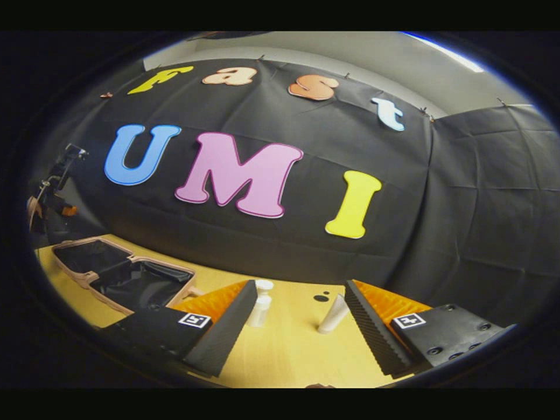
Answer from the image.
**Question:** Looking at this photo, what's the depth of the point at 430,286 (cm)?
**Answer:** 56.0 centimeters

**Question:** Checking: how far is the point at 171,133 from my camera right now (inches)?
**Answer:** 19.2 inches

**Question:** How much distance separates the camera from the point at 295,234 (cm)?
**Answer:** 60.9 centimeters

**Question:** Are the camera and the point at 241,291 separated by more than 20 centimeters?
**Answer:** Nope

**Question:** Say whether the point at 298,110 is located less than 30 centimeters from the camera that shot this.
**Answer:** Nope

